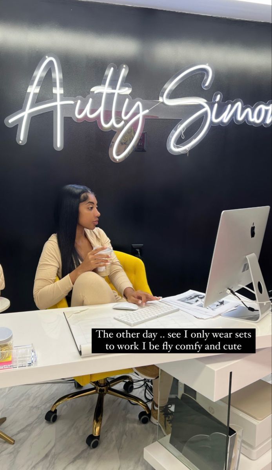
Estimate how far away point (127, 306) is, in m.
2.223
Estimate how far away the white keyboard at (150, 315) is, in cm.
210.9
